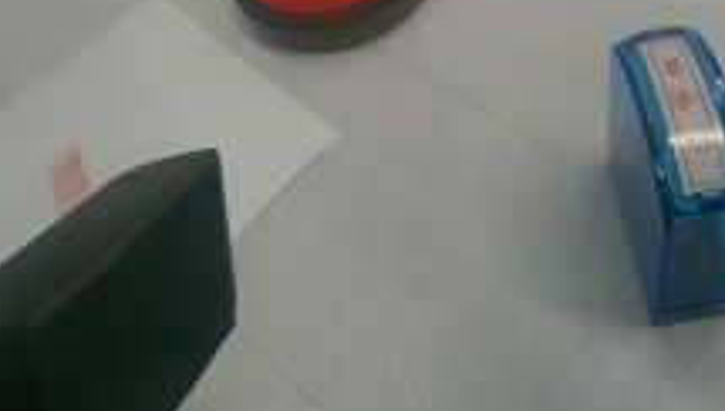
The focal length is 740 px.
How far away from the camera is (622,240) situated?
18.6cm

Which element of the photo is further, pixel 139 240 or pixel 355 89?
pixel 355 89

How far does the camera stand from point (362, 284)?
203 mm

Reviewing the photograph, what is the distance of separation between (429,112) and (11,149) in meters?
0.139

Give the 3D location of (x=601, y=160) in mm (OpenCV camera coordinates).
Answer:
(67, -13, 198)

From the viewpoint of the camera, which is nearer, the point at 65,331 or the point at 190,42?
the point at 65,331

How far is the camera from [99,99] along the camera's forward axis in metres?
0.262

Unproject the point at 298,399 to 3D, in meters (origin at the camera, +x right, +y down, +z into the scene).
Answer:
(-0.015, 0.048, 0.194)

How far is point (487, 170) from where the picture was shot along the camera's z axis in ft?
0.680

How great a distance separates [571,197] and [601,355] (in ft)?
0.145

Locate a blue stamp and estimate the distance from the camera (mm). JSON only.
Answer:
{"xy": [686, 176], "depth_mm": 134}

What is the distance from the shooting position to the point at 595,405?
0.170m

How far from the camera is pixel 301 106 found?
237 mm

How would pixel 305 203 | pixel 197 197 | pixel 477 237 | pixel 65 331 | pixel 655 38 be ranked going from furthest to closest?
pixel 305 203
pixel 477 237
pixel 655 38
pixel 197 197
pixel 65 331

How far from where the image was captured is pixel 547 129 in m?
0.208

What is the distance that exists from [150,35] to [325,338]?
0.136 metres

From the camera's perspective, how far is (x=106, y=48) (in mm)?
274

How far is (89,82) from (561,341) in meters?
0.183
